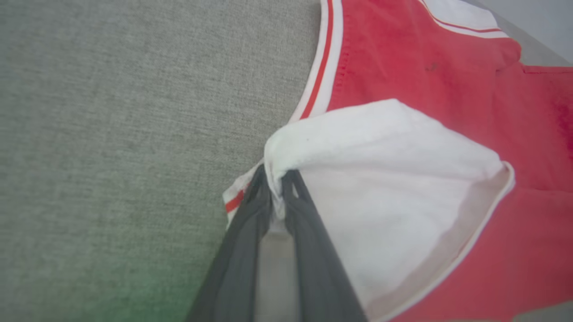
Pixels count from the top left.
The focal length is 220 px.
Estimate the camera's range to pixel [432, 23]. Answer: 18.6 centimetres
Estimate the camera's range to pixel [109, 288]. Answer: 7.9 centimetres
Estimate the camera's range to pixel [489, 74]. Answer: 17.3 centimetres
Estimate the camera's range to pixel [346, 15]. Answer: 14.3 centimetres
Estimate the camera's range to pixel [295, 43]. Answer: 13.8 centimetres
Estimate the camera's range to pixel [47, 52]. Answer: 9.5 centimetres
